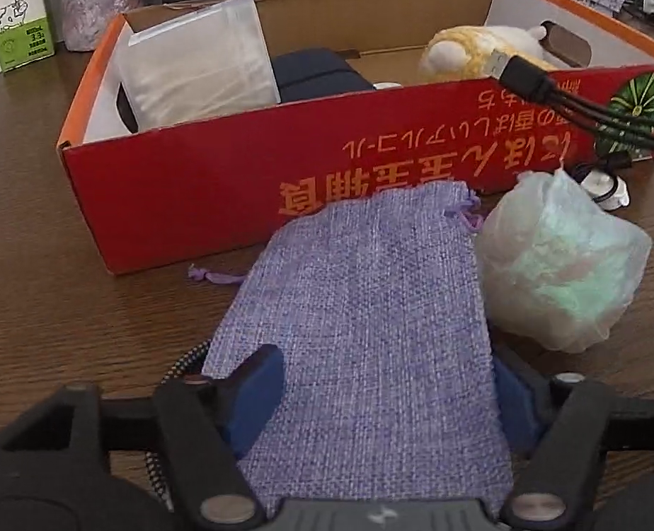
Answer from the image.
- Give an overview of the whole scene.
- A lilac drawstring pouch and a crumpled pale green plastic bag lie on a dark wood-grain table in front of an open red box with upside-down Japanese writing. The box holds a translucent container, a dark blue item and a yellow and white plush toy, and a black cable hangs over its front edge. The open jaws of a black gripper are visible at the bottom.
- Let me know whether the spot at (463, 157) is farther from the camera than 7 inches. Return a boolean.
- true
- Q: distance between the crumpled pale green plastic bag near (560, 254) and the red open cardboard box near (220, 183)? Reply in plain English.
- The vector from the crumpled pale green plastic bag near (560, 254) to the red open cardboard box near (220, 183) has a length of 5.5 inches.
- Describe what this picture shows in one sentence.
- A black gripper with blue pads is open around a lilac woven drawstring pouch on a brown wooden table, in front of a red open cardboard box.
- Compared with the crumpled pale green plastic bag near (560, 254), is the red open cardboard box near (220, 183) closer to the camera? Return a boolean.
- false
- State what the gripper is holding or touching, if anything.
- Nothing clearly held; a lilac pouch lies between its open jaws.
